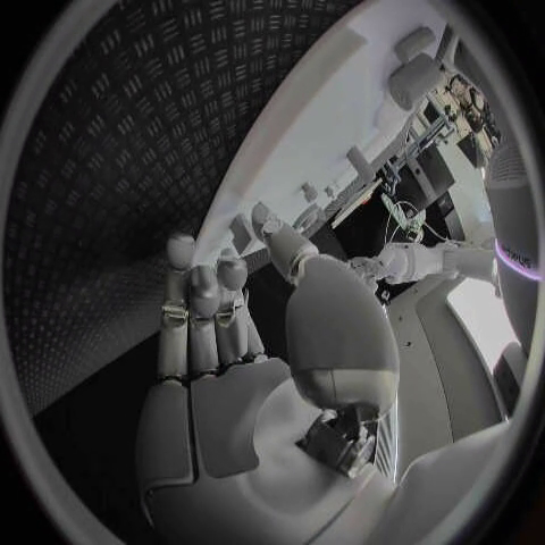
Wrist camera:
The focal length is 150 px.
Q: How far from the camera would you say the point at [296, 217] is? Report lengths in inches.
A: 10.8 in
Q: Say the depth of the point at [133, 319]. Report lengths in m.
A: 0.136 m
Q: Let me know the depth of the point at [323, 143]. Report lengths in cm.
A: 9.5 cm
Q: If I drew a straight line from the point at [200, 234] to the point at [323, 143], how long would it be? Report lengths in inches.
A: 4.5 in
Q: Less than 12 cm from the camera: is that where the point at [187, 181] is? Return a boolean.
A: true
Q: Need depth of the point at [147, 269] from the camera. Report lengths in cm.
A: 10.1 cm
